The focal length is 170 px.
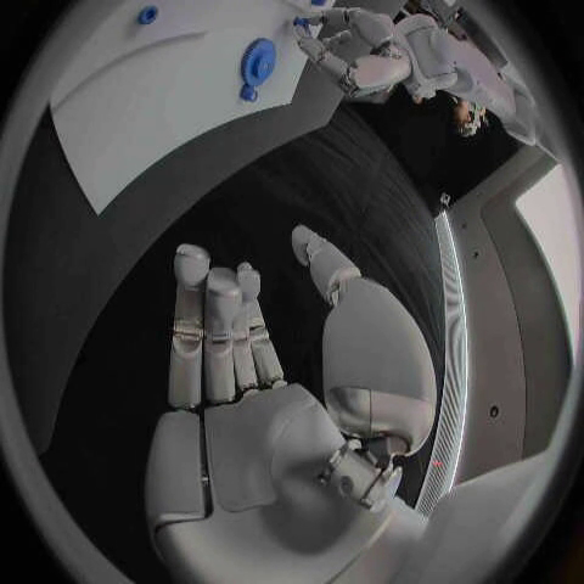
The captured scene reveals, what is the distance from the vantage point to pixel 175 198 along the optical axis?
21.5 centimetres

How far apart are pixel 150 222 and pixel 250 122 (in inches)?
8.97

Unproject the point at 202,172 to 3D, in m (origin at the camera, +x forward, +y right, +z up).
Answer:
(0.234, -0.147, 0.165)

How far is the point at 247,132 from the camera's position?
26.1cm

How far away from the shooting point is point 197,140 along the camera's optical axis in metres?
0.18

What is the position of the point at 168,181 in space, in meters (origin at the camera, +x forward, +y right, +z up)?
(0.178, -0.171, 0.126)

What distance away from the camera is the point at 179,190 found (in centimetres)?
21.0

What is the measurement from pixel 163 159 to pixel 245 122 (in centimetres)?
16.5

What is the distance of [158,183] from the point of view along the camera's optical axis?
0.16m

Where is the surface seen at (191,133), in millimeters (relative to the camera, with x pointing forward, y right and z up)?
(156, -127, 168)

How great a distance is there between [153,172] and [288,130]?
40.0 cm

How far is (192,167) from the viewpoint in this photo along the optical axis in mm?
205

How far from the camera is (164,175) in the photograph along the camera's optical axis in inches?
6.49

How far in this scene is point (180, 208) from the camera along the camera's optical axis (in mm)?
241

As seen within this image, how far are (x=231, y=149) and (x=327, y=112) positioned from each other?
1.752 ft

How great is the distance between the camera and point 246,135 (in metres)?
0.27
